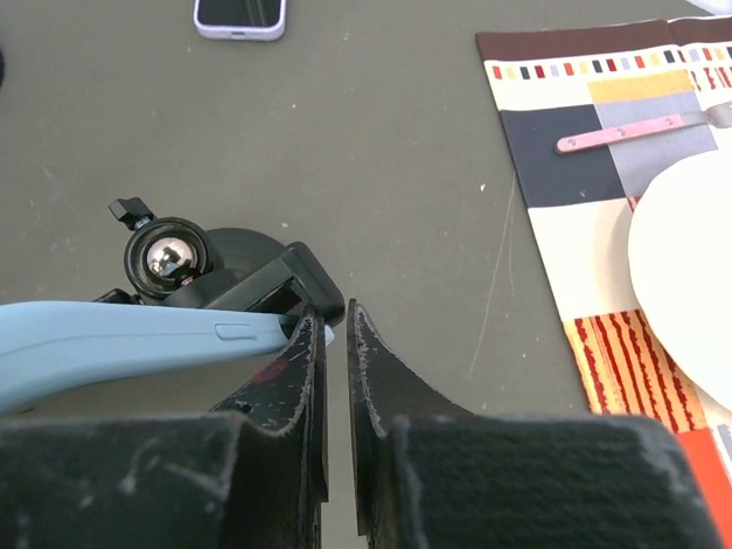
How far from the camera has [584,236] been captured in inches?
14.46

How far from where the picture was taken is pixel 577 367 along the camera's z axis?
0.33m

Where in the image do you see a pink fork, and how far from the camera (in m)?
(638, 127), 0.409 m

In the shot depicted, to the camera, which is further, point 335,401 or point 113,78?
point 113,78

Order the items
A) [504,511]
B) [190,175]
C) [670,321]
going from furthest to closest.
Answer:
[190,175]
[670,321]
[504,511]

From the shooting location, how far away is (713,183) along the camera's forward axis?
35.0 centimetres

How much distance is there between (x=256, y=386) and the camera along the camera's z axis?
9.7cm

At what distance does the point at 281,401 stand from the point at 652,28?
54.2 centimetres

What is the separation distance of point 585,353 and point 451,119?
224mm

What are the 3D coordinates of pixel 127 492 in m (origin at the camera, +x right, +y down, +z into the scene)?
(-0.017, 0.015, 0.032)

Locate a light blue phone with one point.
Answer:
[124, 347]

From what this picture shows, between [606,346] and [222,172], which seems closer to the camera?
[606,346]

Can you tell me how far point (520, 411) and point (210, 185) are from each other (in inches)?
11.49

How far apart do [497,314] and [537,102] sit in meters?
0.21

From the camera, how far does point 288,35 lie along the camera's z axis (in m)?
0.43

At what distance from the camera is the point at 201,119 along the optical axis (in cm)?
39.1

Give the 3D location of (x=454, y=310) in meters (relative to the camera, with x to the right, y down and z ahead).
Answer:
(0.066, 0.027, 0.342)

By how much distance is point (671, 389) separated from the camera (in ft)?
1.06

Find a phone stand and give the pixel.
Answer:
[171,259]

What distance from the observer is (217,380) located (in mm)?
309
